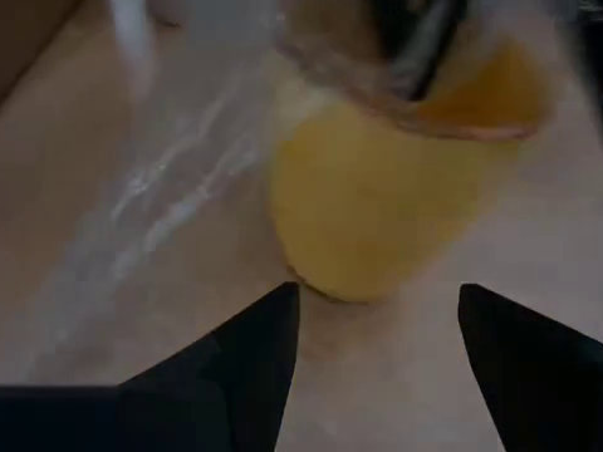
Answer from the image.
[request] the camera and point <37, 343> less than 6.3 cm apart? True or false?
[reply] False
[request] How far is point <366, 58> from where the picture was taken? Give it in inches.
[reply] 4.9 in
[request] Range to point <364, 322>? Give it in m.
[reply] 0.177 m
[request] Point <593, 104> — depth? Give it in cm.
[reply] 31.7 cm
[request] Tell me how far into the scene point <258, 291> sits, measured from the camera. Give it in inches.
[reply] 7.1 in
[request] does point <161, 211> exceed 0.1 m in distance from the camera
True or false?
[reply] True
